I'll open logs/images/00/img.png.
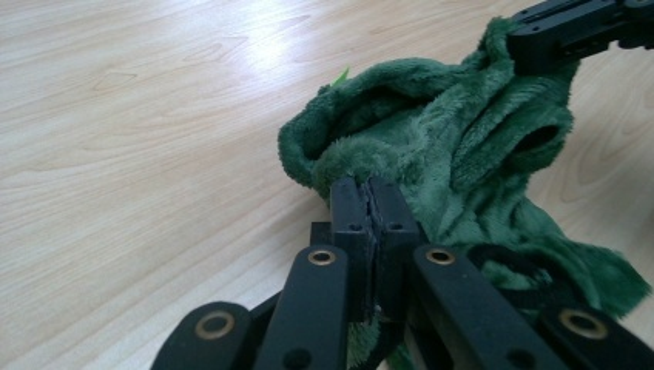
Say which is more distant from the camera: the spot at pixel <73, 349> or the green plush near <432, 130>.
spot at pixel <73, 349>
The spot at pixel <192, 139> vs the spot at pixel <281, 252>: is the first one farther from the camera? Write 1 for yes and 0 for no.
1
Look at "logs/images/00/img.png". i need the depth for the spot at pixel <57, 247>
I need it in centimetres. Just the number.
18.1
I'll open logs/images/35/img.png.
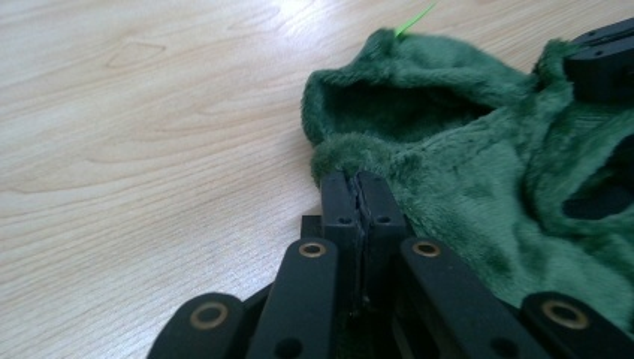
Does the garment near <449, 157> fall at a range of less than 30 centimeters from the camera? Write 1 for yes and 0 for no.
1
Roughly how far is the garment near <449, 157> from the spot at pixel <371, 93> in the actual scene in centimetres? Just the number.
5.0
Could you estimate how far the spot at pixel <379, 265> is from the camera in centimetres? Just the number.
8.0
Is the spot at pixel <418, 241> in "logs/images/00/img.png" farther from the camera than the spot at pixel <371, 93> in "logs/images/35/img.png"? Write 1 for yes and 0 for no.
0
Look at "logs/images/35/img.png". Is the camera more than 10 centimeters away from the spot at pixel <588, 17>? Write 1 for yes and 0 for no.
1
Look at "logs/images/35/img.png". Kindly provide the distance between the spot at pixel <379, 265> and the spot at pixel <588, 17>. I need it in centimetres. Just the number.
27.4
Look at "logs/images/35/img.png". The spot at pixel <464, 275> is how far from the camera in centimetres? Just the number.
6.3
